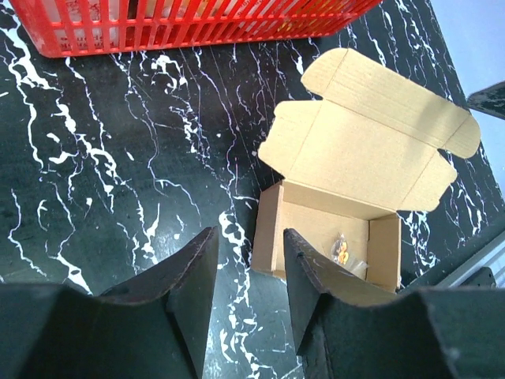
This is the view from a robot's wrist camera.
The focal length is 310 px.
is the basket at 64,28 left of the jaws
yes

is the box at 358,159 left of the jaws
no

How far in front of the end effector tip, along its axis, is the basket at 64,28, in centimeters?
17.8

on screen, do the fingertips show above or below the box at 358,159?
below

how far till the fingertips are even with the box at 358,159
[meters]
0.170

